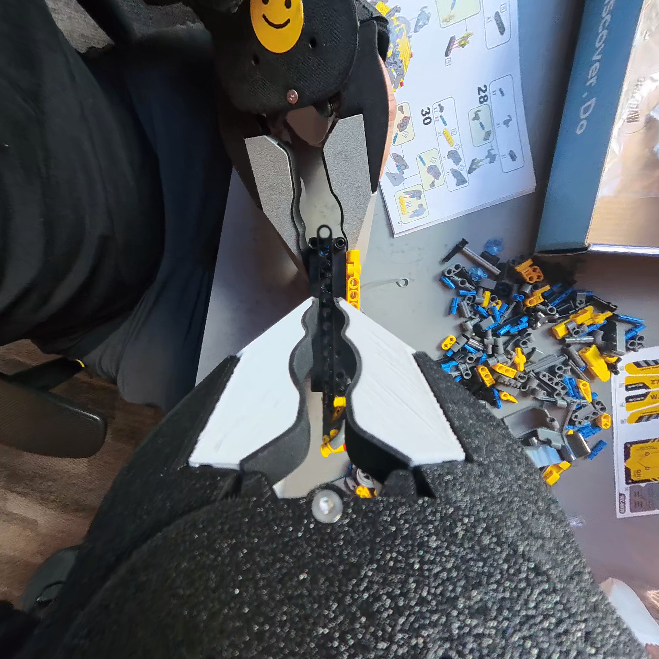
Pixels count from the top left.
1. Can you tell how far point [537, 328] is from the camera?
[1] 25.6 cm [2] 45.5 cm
1
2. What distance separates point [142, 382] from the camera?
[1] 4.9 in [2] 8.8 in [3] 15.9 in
3
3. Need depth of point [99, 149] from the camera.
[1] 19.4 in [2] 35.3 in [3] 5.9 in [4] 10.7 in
4
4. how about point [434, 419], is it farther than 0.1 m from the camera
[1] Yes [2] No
2
